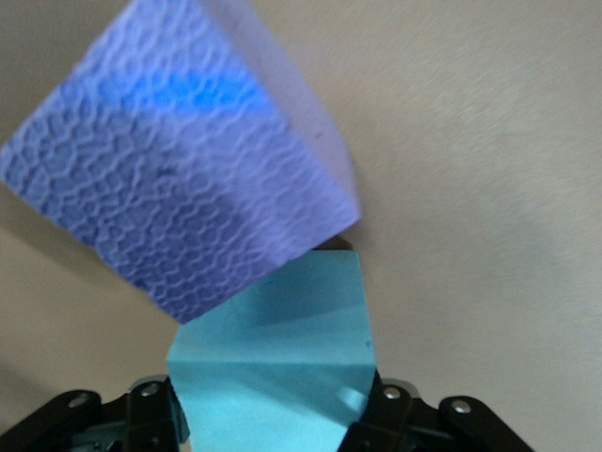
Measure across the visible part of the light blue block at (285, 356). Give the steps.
Real size ≈ 6.2 cm
Endpoints: (171, 373), (371, 344)
Size in the image = √((371 − 171)² + (373 − 344)²) = 202 px
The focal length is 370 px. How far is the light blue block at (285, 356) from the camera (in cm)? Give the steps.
Depth = focal length × real size ÷ size in the image = 370 × 6.2 ÷ 202 = 11.4 cm
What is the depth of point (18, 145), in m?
0.073
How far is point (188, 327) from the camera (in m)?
0.117
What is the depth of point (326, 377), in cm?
10.9
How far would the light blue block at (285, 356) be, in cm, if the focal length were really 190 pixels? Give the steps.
Depth = focal length × real size ÷ size in the image = 190 × 6.2 ÷ 202 = 5.8 cm
